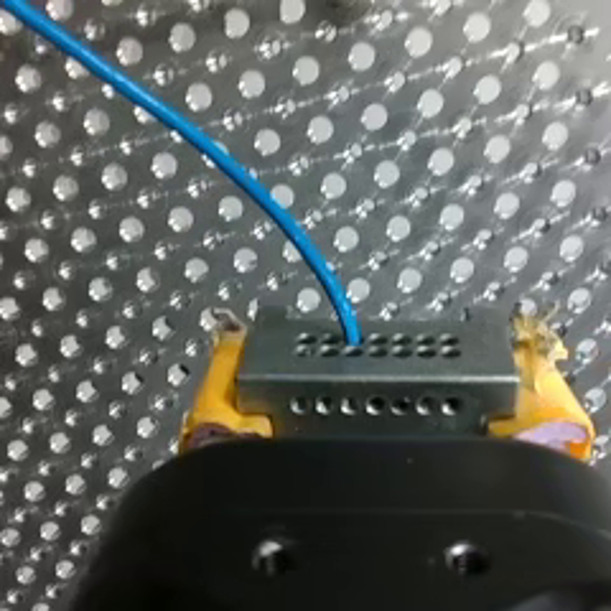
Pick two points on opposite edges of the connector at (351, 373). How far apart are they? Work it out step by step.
True size ≈ 4.3 cm
Edges: (240, 372), (518, 375)
Size in pixels = √((518 - 240)² + (375 - 372)²) = 278 px
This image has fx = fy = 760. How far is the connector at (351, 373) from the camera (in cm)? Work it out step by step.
Depth = focal length · true size / size in pixels = 760 · 4.3 / 278 = 11.8 cm
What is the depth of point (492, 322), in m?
0.129
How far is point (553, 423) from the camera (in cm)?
11.7
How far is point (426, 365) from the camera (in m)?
0.119
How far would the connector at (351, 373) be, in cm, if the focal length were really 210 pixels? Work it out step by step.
Depth = focal length · true size / size in pixels = 210 · 4.3 / 278 = 3.2 cm
